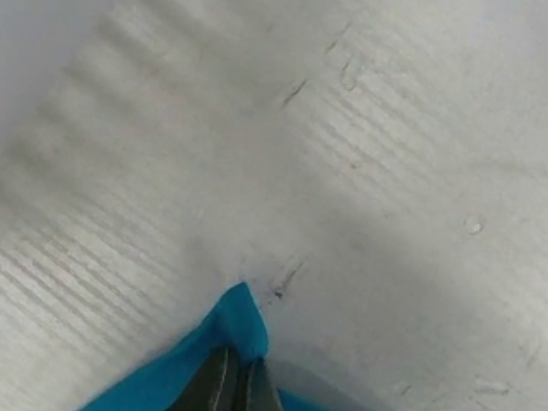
> quick q: pixel column 413, row 172 under 300 mm from the cam? Yes or no?
Yes.
> What is the distance between the camera and pixel column 233, row 136?
151 mm.
> What distance separates pixel column 333, row 154 from the camera?
153 mm.
> Find the real distance, not the image one, between pixel column 17, row 95 and pixel column 178, row 96.
34 mm.
